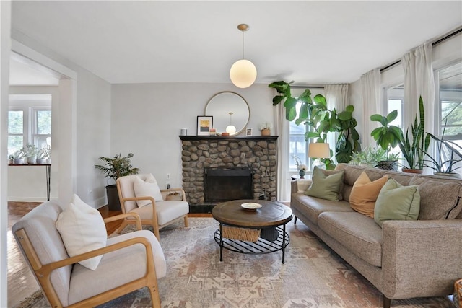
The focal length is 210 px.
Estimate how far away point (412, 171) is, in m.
2.793
